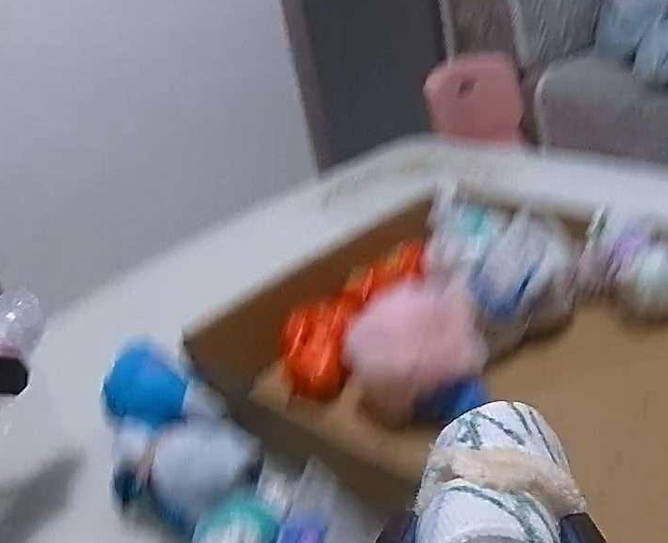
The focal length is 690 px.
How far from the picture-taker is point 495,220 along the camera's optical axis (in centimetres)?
44.2

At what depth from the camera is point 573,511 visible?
0.410 ft

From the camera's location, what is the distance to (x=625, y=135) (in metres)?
1.249

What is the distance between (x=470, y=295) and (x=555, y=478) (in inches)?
9.27

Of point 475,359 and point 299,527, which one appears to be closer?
point 299,527

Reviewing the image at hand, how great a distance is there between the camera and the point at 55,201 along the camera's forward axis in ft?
4.482

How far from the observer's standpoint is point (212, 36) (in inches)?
60.02

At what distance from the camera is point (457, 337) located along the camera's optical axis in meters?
0.330

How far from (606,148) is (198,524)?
122.5cm

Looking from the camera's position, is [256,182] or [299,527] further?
[256,182]

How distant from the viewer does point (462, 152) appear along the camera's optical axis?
0.749 metres

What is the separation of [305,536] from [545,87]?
1.301m

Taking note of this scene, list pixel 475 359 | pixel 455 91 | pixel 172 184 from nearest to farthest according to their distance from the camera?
pixel 475 359 < pixel 455 91 < pixel 172 184

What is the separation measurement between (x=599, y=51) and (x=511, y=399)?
1307 millimetres

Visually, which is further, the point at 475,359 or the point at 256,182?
the point at 256,182

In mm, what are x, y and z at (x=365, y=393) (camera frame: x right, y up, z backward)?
(14, -58, -328)

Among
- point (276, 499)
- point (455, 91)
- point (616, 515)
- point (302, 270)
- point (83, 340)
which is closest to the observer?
point (616, 515)

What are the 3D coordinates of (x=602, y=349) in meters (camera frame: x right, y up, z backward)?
(0.145, -0.041, -0.356)

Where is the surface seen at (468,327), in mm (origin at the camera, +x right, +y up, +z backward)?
(67, -27, -341)

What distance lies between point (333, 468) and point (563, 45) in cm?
141.5

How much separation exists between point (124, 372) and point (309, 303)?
0.125 metres

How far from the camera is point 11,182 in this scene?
4.257 ft

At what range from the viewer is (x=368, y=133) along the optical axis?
2.588m
